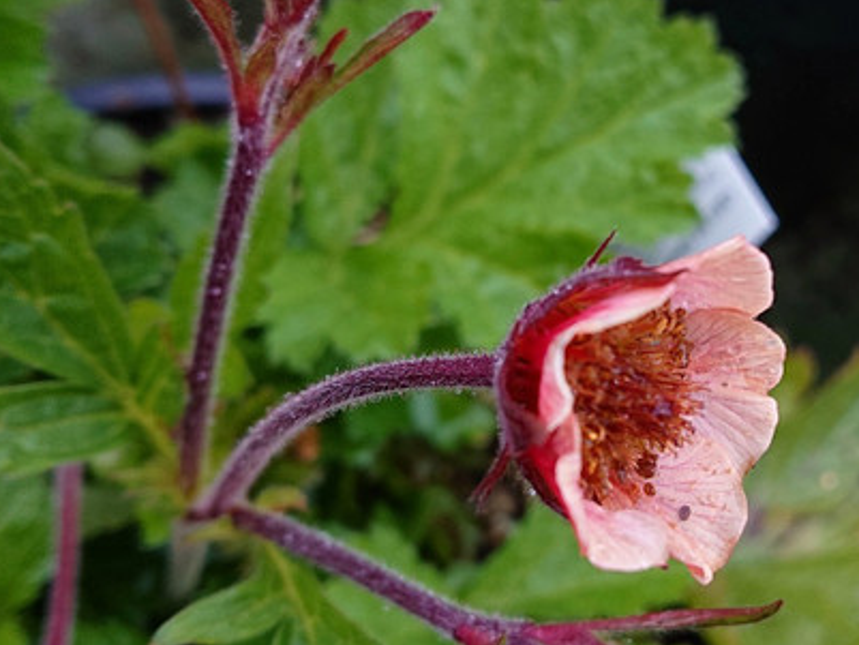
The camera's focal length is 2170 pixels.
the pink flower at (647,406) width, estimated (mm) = 25
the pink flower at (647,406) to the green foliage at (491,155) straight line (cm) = 6.3
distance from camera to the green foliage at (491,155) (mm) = 230
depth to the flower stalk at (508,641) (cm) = 17.7
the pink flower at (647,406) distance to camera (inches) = 6.9
